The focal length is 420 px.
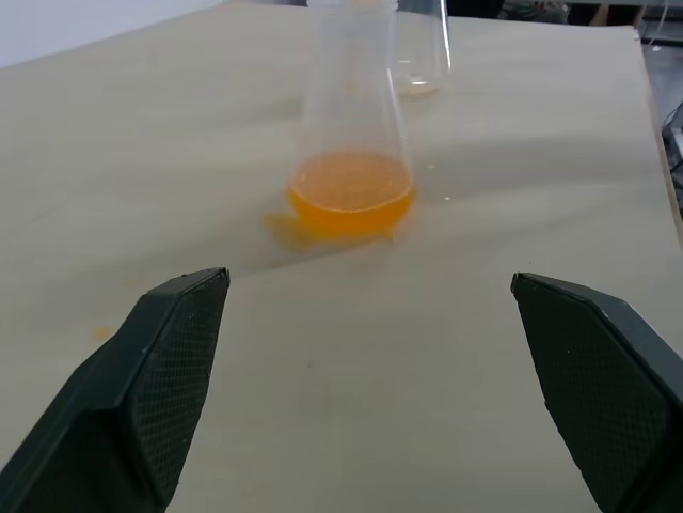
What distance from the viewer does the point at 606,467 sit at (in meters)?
0.068

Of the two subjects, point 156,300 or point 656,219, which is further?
point 656,219

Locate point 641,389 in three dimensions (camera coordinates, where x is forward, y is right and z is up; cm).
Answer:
(6.0, 4.4, -1.9)

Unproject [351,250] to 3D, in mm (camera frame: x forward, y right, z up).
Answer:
(232, 6, 4)

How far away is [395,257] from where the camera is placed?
0.228 m

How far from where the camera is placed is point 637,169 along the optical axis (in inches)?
12.19

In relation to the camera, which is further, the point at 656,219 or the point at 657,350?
the point at 656,219

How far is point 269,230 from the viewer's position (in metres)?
0.248

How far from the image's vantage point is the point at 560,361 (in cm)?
8.0

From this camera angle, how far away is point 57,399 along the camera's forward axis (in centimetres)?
5.7

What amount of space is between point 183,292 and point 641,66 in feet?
2.025

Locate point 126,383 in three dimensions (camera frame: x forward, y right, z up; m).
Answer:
(0.057, -0.030, -0.017)

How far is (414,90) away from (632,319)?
0.398 metres

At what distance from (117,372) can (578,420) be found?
0.251 feet

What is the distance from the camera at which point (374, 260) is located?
22.6cm

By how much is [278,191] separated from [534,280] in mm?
211

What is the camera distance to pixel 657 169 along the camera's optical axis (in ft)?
1.014

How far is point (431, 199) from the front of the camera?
0.271m

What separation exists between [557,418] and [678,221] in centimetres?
24.6

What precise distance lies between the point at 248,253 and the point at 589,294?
182mm
